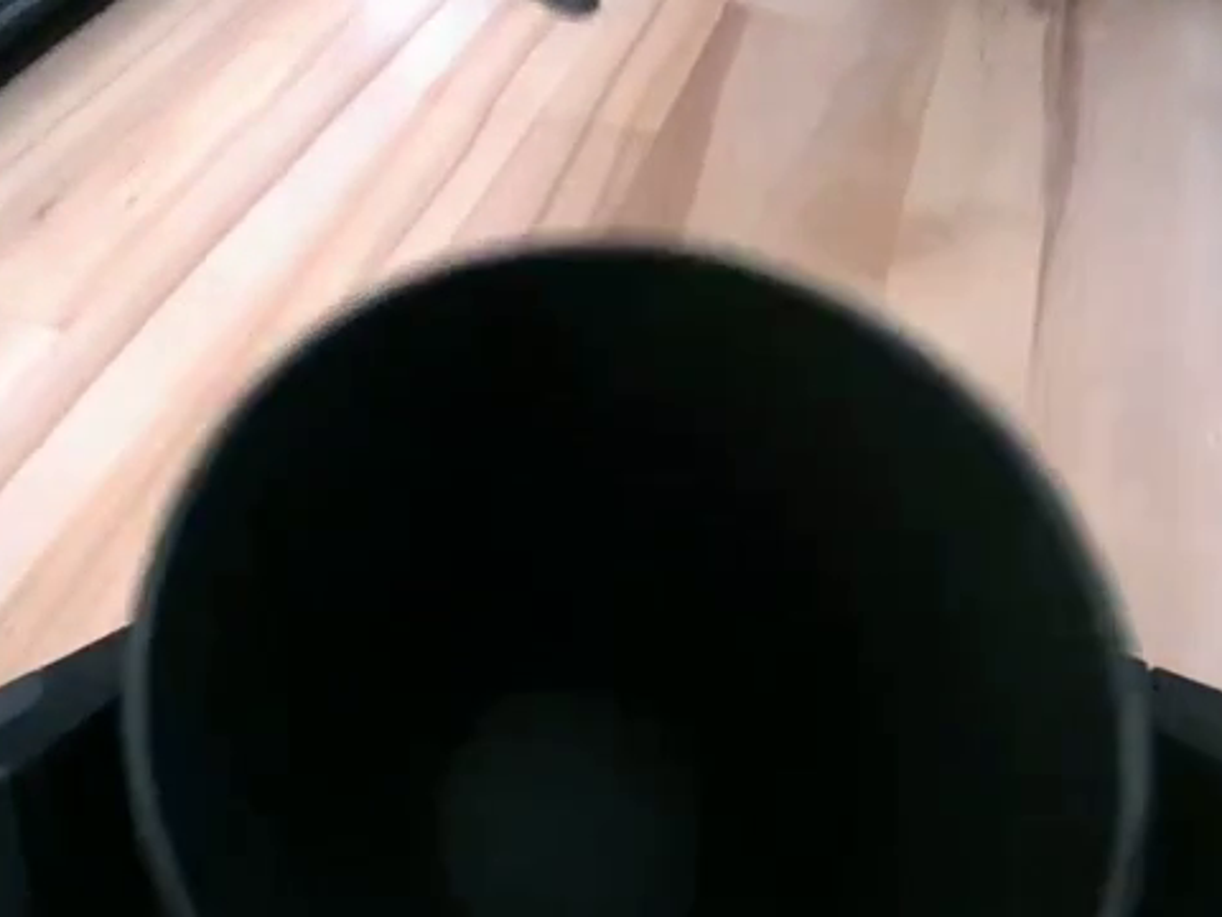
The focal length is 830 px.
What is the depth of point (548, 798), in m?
0.154
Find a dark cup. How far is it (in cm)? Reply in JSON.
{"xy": [630, 627], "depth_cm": 14.1}
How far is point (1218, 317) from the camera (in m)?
0.266
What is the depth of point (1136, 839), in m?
0.063
